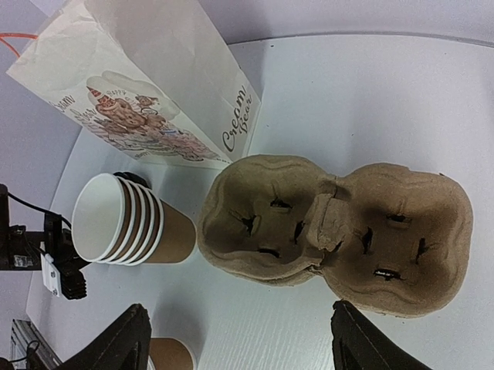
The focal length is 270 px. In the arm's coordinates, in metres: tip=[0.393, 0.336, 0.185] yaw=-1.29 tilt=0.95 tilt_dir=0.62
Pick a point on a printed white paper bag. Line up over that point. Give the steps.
Printed white paper bag: pixel (154, 92)
Going straight down, the gripper lands at: (316, 300)
Gap right in the picture ≈ -0.089 m
Gap up in the picture ≈ 0.169 m
Picture right, in the arm's axes = (cos(yaw), sin(yaw)) = (cos(-1.29), sin(-1.29)) = (0.277, -0.961)
Picture up, in the arm's axes = (-sin(yaw), cos(yaw)) = (0.961, 0.277)
Move = gap right * picture right + gap up * picture up = -0.089 * (0.277, -0.961) + 0.169 * (0.961, 0.277) = (0.138, 0.132) m
Goal = tip + move = (0.393, 0.336) + (0.138, 0.132) = (0.531, 0.468) m
Distance to move = sqrt(0.138^2 + 0.132^2) = 0.191 m
Already lined up (within 0.02 m)? 0.191 >= 0.02, so no
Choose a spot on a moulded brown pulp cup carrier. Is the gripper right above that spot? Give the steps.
Moulded brown pulp cup carrier: pixel (340, 223)
Going straight down, the gripper lands at: (316, 300)
Gap right in the picture ≈ 0.036 m
Gap up in the picture ≈ 0.055 m
Picture right, in the arm's axes = (cos(yaw), sin(yaw)) = (cos(-1.29), sin(-1.29)) = (0.277, -0.961)
Picture up, in the arm's axes = (-sin(yaw), cos(yaw)) = (0.961, 0.277)
Move = gap right * picture right + gap up * picture up = 0.036 * (0.277, -0.961) + 0.055 * (0.961, 0.277) = (0.063, -0.019) m
Goal = tip + move = (0.393, 0.336) + (0.063, -0.019) = (0.456, 0.317) m
Distance to move = sqrt(0.063^2 + (-0.019)^2) = 0.066 m
Lined up (within 0.02 m)? 0.066 >= 0.02, so no
